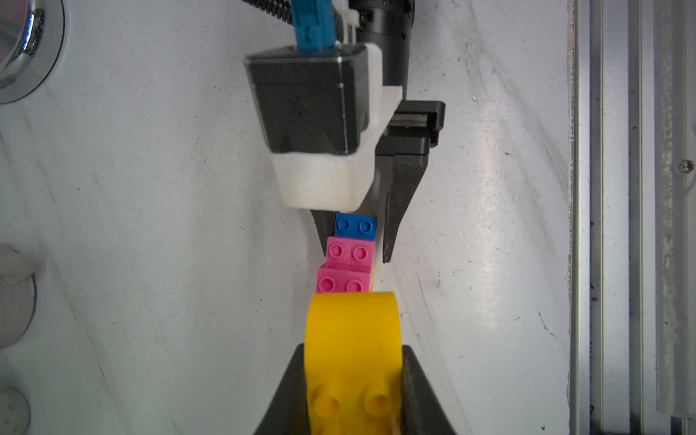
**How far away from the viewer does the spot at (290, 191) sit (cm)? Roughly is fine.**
Looks like 9 centimeters.

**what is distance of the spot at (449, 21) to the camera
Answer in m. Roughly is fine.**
Approximately 0.21 meters.

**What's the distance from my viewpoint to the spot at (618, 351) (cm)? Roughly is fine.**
That's 20 centimeters.

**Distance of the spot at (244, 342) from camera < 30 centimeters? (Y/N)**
Y

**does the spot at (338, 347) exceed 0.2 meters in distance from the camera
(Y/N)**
N

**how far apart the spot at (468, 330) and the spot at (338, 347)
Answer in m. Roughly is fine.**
That's roughly 0.17 meters.

